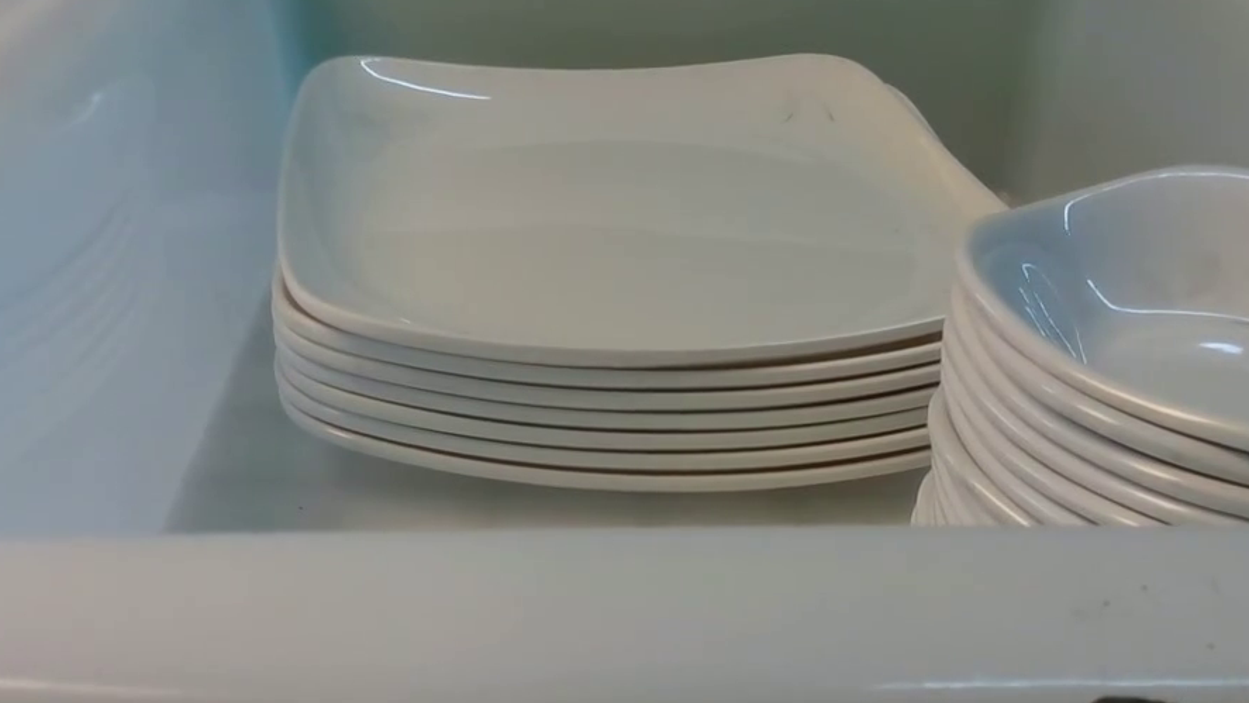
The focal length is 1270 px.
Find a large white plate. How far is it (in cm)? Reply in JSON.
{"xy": [699, 214], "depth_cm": 45.9}
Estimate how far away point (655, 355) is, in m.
0.35
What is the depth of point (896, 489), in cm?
38.8
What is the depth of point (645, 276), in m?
0.42
